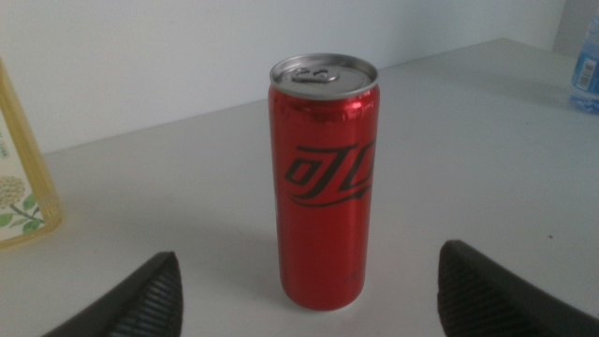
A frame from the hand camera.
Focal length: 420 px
[request] Counting everything to the gripper's left as seen by the camera, is the bottle at x=30, y=204 one of the things counted?
[reply] yes
[request] If the gripper was sweeping rightward in the camera view to line up with the bottle at x=30, y=204 and stopped now, which describes its error, overshot or stopped short?
[reply] overshot
